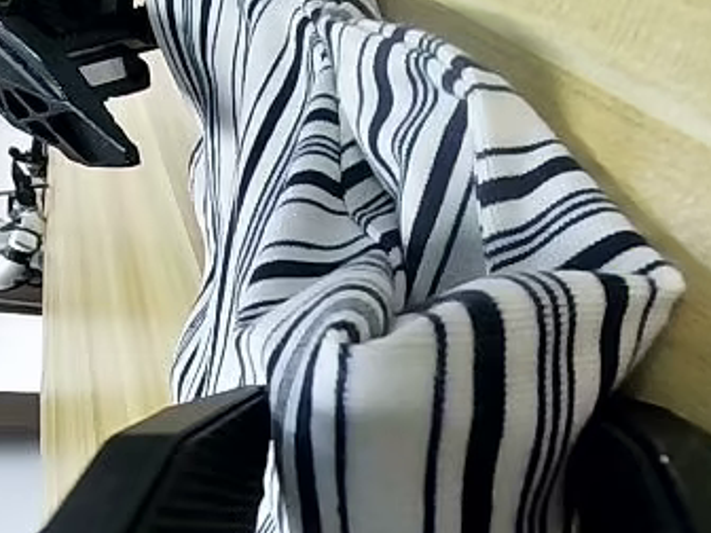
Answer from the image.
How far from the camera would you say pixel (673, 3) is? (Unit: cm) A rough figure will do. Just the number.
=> 9
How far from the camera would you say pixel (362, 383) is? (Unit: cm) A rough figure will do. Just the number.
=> 7
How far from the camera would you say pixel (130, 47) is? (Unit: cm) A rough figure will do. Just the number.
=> 29
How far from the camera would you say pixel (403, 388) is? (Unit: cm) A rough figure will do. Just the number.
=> 7
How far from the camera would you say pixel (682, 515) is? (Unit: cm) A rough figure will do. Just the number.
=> 6
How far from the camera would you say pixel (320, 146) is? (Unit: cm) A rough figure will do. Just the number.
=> 15
